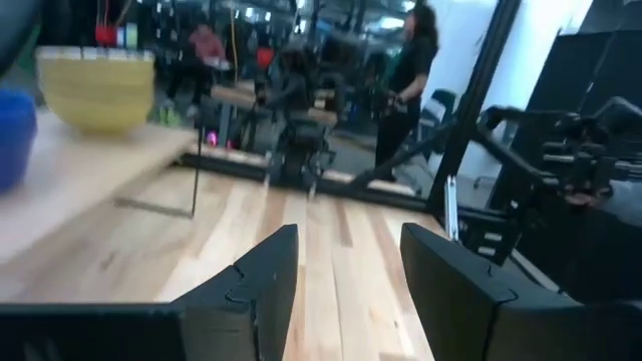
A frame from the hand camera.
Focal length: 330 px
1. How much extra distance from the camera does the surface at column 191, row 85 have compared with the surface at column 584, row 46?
By about 1.68 m.
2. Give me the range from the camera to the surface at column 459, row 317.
Close to 0.07 m.
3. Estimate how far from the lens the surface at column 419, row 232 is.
0.10 m, roughly.
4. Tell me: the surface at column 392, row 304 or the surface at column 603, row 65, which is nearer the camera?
The nearer one is the surface at column 392, row 304.
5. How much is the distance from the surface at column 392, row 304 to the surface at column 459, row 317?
That's roughly 0.43 m.
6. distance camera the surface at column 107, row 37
Close to 3.92 m.
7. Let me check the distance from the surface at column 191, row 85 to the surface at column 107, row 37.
My estimate is 1.13 m.
